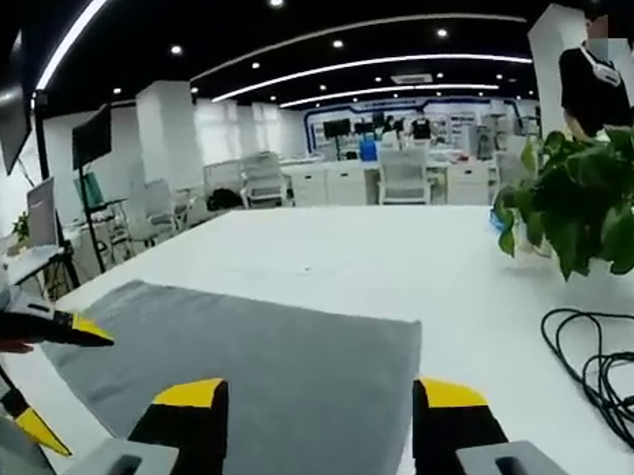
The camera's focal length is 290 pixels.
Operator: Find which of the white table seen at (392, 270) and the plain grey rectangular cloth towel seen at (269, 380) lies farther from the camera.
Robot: The white table, I'd say.
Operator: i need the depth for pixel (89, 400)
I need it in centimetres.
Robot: About 26.4 centimetres.
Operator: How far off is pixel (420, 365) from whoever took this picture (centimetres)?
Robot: Approximately 31.5 centimetres.
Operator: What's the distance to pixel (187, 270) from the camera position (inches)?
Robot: Its depth is about 27.6 inches.
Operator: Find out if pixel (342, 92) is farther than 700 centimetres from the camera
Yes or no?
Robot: No
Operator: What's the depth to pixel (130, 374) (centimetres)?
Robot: The camera is 32.9 centimetres from pixel (130, 374).
